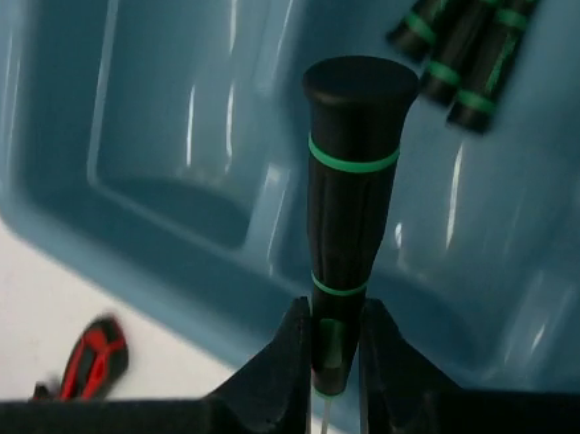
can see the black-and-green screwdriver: yes
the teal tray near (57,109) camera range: 26.6 cm
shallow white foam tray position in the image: no shallow white foam tray in view
